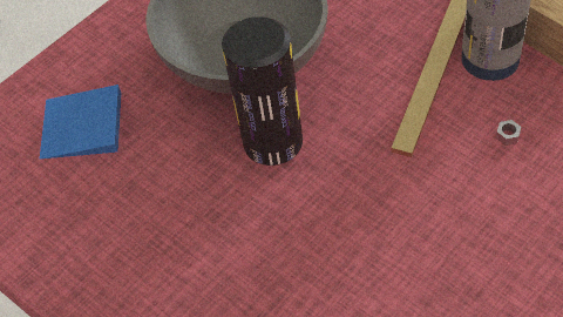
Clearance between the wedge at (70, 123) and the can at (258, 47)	11 cm
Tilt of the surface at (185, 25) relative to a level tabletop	43 degrees
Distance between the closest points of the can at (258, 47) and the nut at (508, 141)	17 cm
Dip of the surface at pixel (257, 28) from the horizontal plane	0 degrees
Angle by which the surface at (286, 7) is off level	42 degrees
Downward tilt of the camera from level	53 degrees
